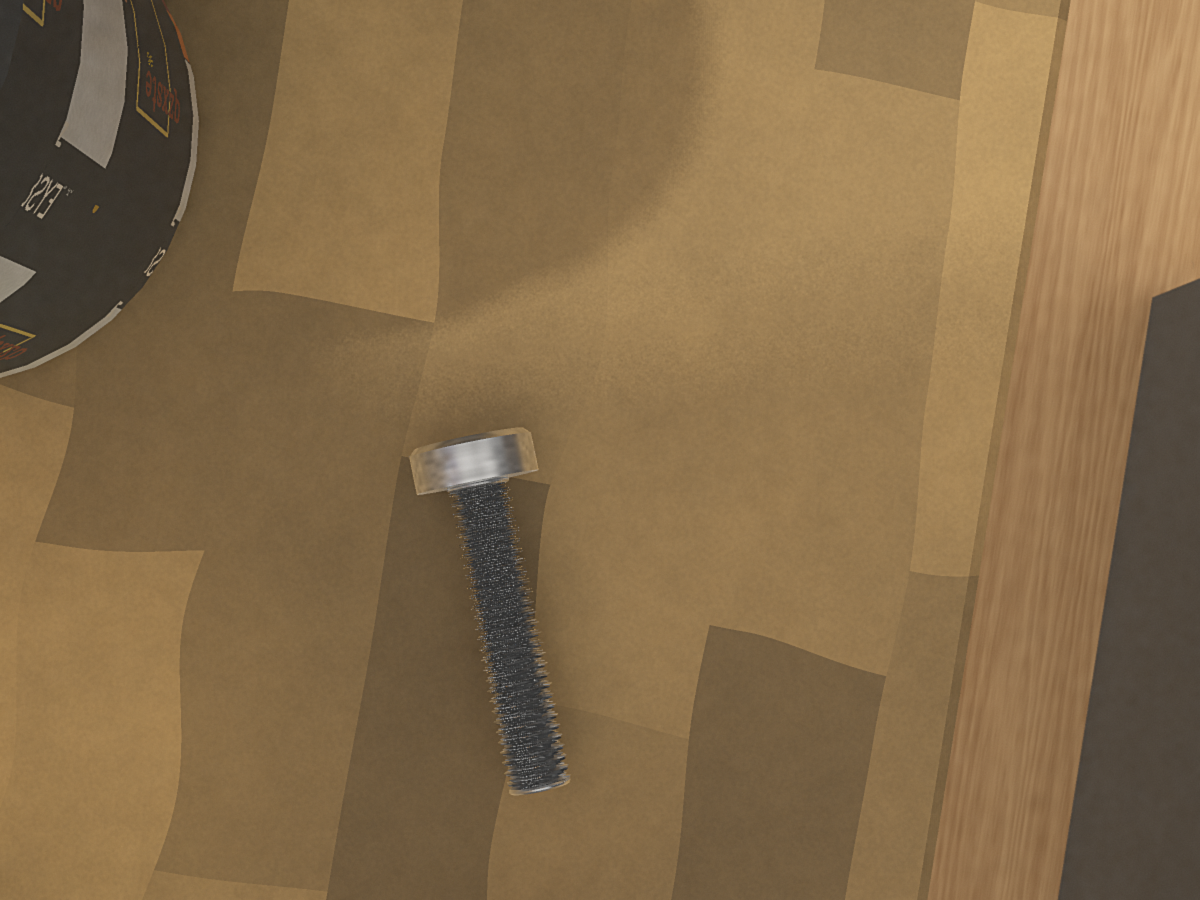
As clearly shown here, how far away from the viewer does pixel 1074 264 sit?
1.259 metres

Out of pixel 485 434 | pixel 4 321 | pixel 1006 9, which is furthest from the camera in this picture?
pixel 1006 9

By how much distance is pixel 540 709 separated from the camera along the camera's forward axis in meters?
0.290

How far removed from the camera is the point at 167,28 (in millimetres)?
287

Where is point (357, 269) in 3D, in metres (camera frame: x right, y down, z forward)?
(-0.038, -0.029, 0.304)

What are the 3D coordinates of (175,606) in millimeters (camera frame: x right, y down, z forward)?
(-67, 25, 302)

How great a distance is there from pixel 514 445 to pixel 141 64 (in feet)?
0.250

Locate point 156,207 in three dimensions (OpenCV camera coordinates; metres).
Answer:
(-0.065, -0.036, 0.283)

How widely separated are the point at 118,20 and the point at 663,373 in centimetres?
10.0

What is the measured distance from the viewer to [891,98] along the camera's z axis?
12.02 inches

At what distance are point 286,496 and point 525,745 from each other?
0.181 ft

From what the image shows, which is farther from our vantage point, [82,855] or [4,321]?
[82,855]

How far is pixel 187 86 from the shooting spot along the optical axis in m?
0.293

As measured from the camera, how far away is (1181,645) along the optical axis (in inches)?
42.34

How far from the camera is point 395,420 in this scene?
11.95 inches

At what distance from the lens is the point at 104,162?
0.252 meters

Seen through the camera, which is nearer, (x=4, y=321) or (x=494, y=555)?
(x=4, y=321)

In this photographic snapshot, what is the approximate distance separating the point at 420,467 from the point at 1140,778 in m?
0.909

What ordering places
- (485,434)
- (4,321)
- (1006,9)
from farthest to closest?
(1006,9) → (485,434) → (4,321)

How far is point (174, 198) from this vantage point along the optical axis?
29.1 cm

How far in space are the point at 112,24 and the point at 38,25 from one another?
3.3cm
